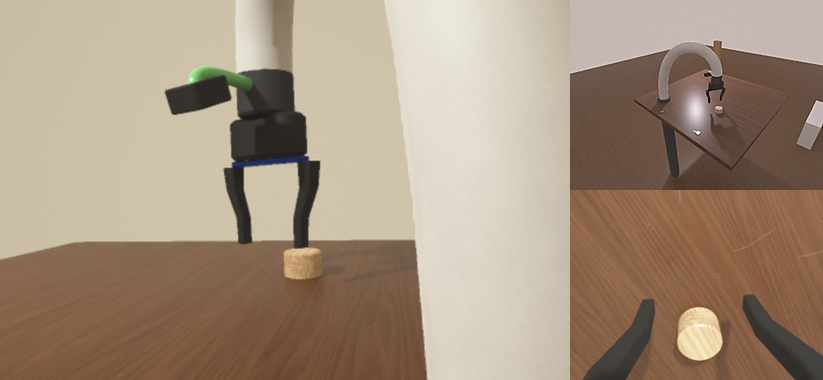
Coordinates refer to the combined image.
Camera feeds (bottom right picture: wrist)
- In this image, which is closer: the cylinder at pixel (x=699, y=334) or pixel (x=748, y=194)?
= pixel (x=748, y=194)
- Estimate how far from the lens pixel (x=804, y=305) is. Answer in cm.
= 22.7
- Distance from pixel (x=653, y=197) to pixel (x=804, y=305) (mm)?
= 195
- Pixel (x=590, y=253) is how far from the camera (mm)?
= 185
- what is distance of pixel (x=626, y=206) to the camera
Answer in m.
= 0.165
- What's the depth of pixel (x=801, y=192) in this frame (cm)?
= 16.8
